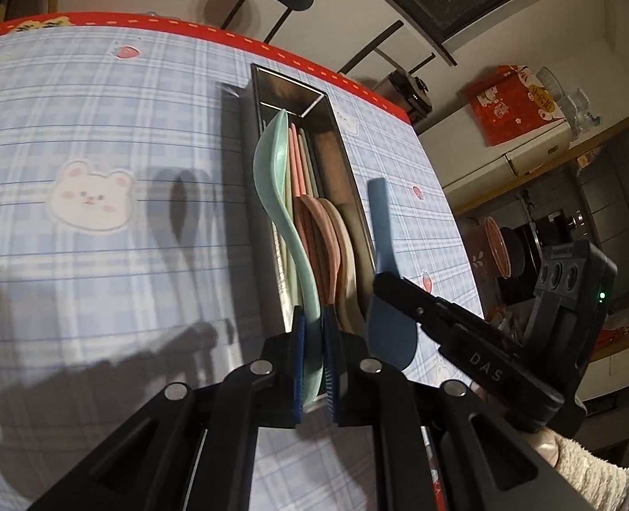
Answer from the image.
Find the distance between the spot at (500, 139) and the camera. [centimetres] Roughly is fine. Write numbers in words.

one hundred twenty-six centimetres

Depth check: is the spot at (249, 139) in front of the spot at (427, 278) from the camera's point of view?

yes

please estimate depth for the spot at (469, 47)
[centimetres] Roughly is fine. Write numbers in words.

one hundred five centimetres

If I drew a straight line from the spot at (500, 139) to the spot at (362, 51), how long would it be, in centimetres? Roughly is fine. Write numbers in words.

ninety-six centimetres

